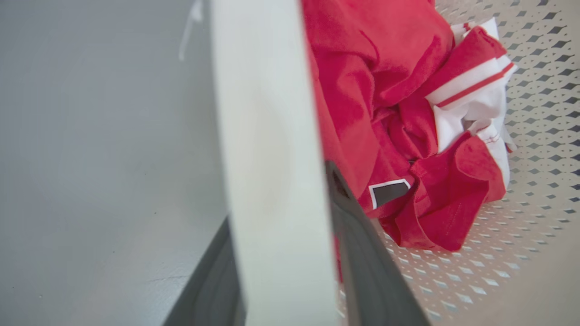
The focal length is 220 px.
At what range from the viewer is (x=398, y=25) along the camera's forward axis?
0.131 m

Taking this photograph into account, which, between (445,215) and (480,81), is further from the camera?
(445,215)

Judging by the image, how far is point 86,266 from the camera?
0.531 feet

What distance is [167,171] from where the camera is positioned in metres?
0.175

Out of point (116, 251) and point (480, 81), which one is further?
point (116, 251)

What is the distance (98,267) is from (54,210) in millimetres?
54

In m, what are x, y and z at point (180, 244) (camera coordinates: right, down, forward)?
(-0.092, 0.075, 0.183)

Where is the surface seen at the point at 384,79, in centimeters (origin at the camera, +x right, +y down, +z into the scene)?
(5.9, -4.8, 13.8)

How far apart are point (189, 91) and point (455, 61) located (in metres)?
0.193

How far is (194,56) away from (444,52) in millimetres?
183

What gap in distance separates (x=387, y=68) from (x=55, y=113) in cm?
22.6

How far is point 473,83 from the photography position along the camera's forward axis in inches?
5.50

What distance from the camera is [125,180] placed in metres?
0.166

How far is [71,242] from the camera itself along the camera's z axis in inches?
6.20

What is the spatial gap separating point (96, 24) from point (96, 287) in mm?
200

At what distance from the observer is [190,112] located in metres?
0.177

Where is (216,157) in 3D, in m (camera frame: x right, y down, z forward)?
(-0.061, 0.002, 0.185)

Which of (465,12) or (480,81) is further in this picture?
(465,12)

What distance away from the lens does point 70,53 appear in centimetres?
14.8

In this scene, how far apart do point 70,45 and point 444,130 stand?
27.1 centimetres

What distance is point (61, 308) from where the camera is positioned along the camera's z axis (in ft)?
0.519
